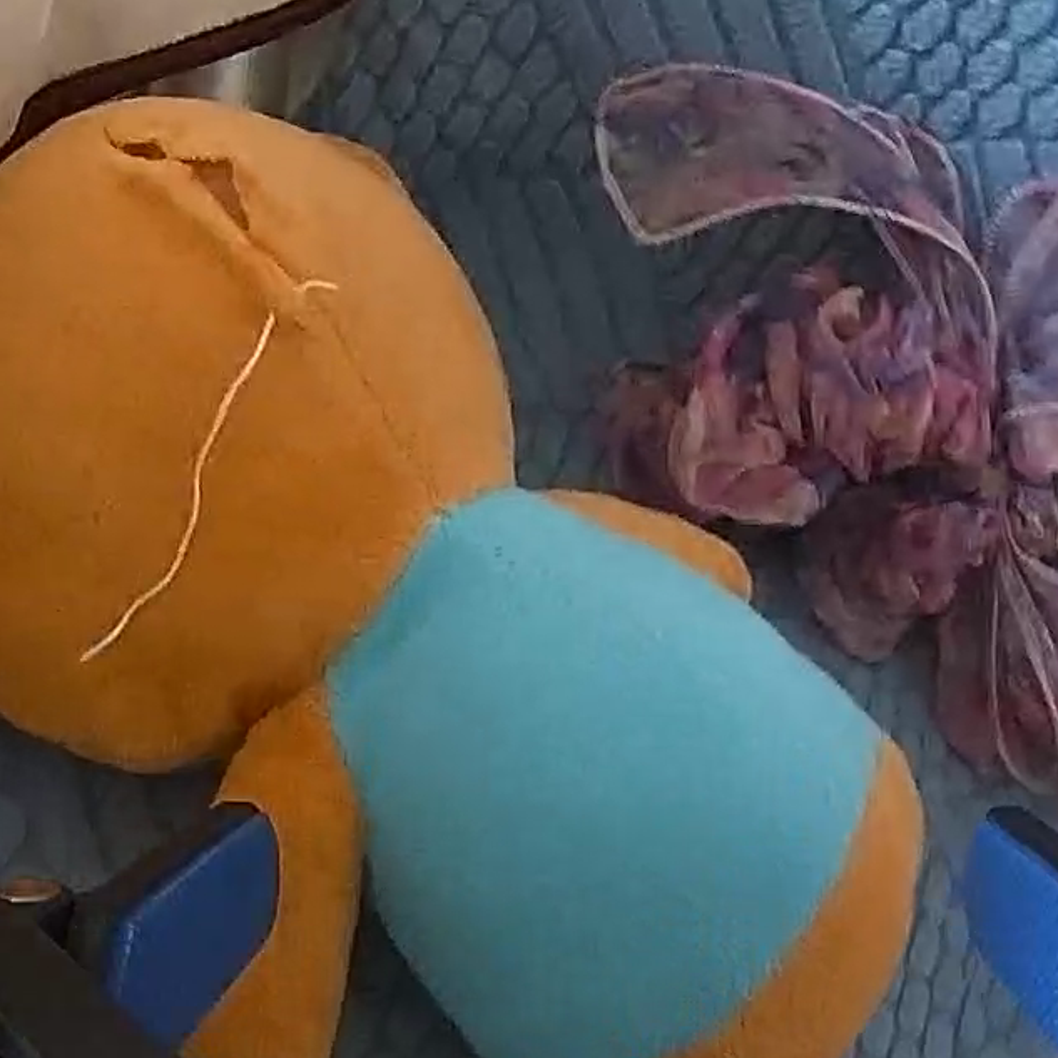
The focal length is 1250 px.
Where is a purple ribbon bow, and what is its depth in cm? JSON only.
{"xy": [918, 428], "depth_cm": 27.8}
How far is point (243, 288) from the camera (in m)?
0.181
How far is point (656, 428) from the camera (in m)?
0.289
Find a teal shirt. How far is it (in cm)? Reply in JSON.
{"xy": [610, 791], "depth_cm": 18.7}
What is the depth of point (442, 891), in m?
0.189
